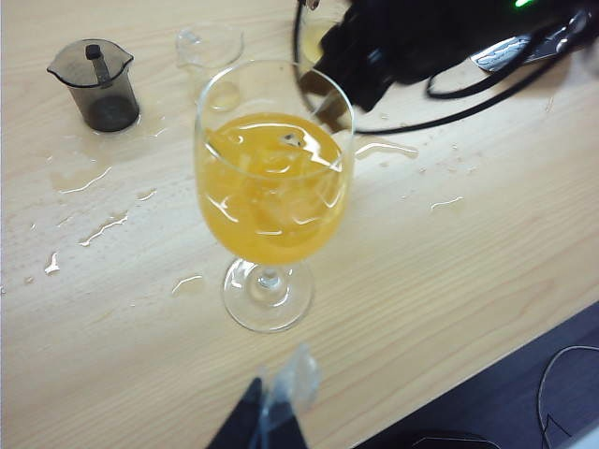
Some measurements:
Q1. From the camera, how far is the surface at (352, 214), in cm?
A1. about 38.5 cm

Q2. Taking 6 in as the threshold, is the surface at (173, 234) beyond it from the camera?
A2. yes

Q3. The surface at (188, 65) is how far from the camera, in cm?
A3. about 45.5 cm

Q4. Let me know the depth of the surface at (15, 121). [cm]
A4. about 40.0 cm

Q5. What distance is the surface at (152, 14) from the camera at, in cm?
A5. about 48.8 cm

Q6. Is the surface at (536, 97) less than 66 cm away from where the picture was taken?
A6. yes

